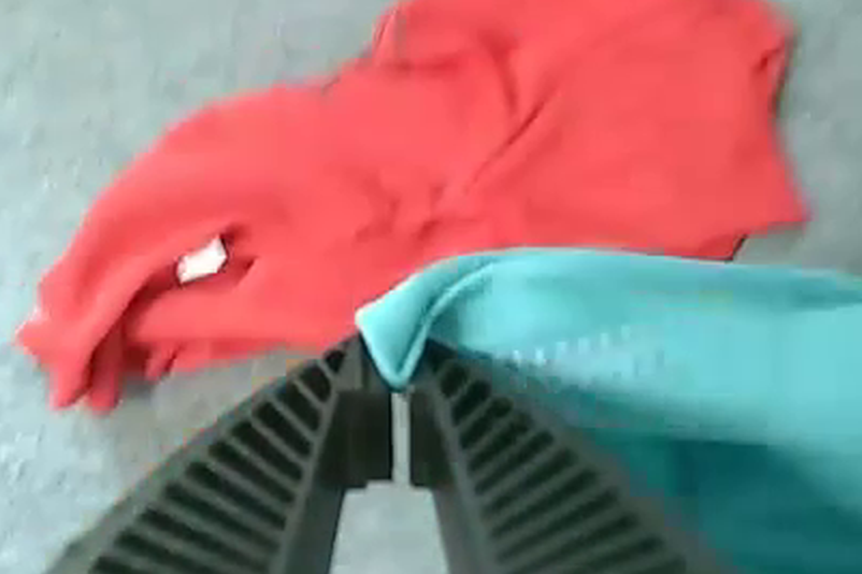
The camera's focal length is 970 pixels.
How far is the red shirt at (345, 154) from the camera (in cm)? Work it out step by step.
True size ≈ 28.0 cm
Edge pixels: (85, 219), (790, 45)
Size in pixels = √((790 − 85)² + (219 − 45)²) = 726 px
Depth = focal length × true size / size in pixels = 970 × 28.0 / 726 = 37.4 cm
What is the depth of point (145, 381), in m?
0.401
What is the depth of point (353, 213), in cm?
36.8
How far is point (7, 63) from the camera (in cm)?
51.8
